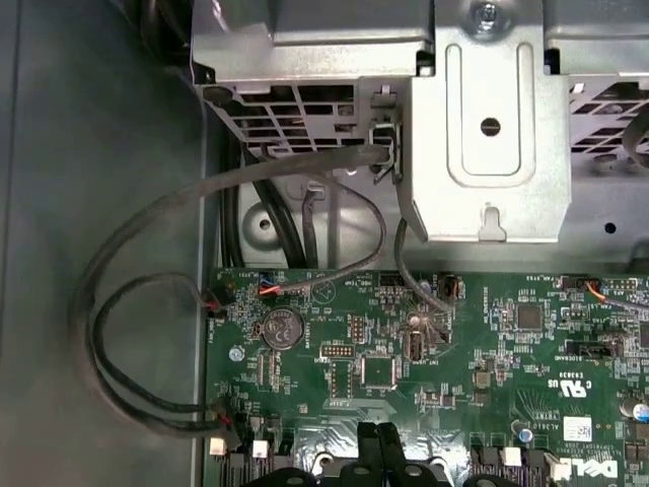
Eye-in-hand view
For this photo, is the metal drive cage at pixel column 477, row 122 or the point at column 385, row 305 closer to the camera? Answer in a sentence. Of the metal drive cage at pixel column 477, row 122 and the point at column 385, row 305, the lower depth value goes to the metal drive cage at pixel column 477, row 122.
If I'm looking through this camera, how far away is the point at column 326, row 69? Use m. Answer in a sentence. Relative to the camera, the point at column 326, row 69 sits at a depth of 0.130 m.
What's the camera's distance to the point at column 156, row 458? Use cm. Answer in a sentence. The distance between the lens and the point at column 156, row 458 is 15.9 cm.
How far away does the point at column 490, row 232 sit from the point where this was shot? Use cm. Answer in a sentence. The camera is separated from the point at column 490, row 232 by 12.1 cm.
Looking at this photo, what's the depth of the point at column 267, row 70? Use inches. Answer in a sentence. The point at column 267, row 70 appears at a camera distance of 5.2 in.
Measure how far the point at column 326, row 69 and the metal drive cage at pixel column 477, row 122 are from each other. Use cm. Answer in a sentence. The distance separating the point at column 326, row 69 and the metal drive cage at pixel column 477, row 122 is roughly 5.1 cm.
